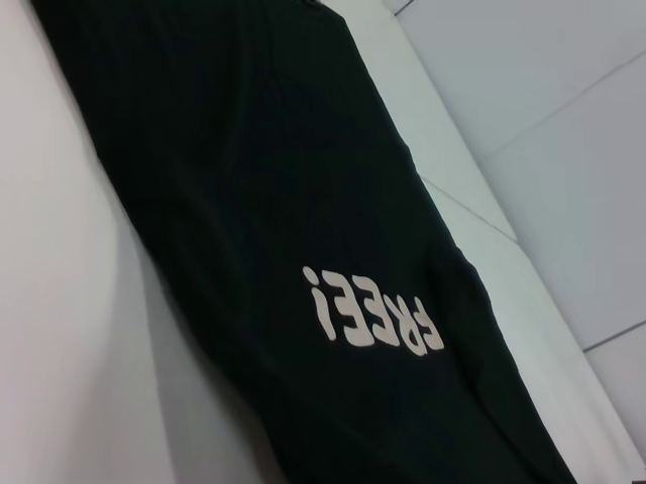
(1) the depth at the shirt seen at (263, 182) (millimeters)?
Solution: 401
(2) Which is the closer of the two, the spot at (304, 401) or the spot at (262, 295)?
Solution: spot at (304, 401)
(3) Which has the larger distance to the camera, the spot at (139, 419) or the spot at (556, 65)?
Solution: spot at (556, 65)
